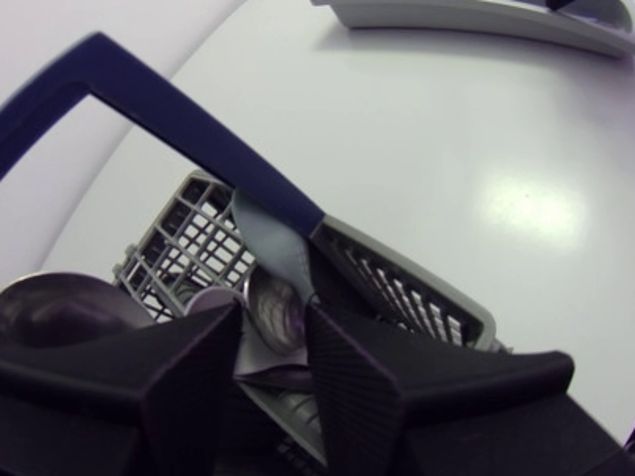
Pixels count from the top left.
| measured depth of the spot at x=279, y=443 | 18.0 cm |
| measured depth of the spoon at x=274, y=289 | 11.2 cm |
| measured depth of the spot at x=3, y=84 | 34.9 cm |
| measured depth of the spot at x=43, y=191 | 45.9 cm |
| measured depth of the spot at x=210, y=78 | 47.9 cm |
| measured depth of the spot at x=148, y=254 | 15.5 cm |
